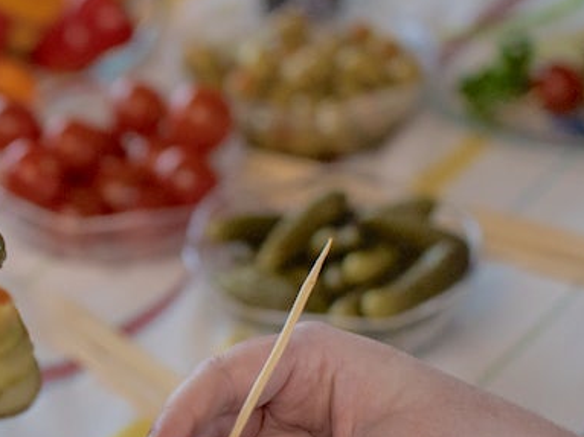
**Question:** Determine whether the bowl of cornichons at pixel <362, 261> is positioned at a distance of less than 200 centimetres from the camera.
**Answer:** Yes

**Question:** Estimate the distance from the camera to the small glass bowl at pixel <293, 200>.
**Answer:** 101.1 centimetres

**Question:** Give the depth of the bowl of cherry tomatoes at pixel <109, 166> relative to the camera.
**Answer:** 104.5 centimetres

**Question:** Compare the depth of the spot at <102, 29> and the spot at <407, 274>; which is closer to the camera?
**Answer:** The spot at <407, 274>

**Question:** For this image, determine the depth of the spot at <130, 19>.
**Answer:** 117.9 centimetres

**Question:** Could you estimate how far the spot at <567, 110> is from the camera?
**Answer:** 106.5 centimetres

**Question:** Can you measure the bowl of cherry tomatoes at pixel <109, 166> to the spot at <407, 274>?
**Answer:** 16.7 centimetres

